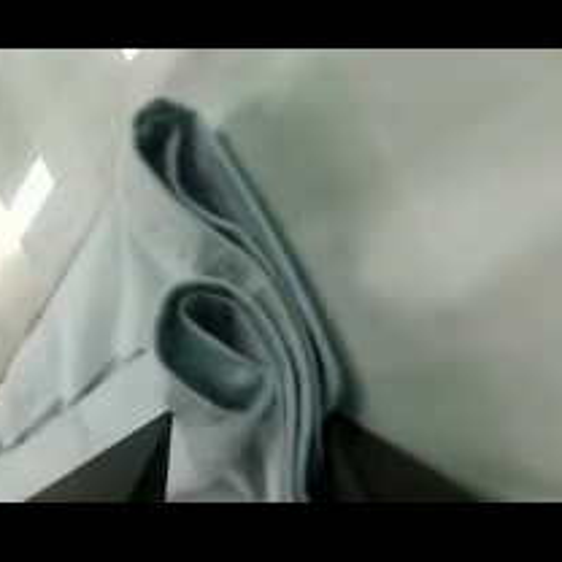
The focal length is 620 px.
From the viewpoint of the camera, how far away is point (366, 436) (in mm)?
170

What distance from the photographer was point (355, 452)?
162 mm

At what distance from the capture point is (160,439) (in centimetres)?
16.9

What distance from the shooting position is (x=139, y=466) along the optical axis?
149mm

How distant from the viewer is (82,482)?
0.135 m

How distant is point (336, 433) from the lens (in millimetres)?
173

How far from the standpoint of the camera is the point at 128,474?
14.2 cm

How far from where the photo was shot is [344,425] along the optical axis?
17.5 cm
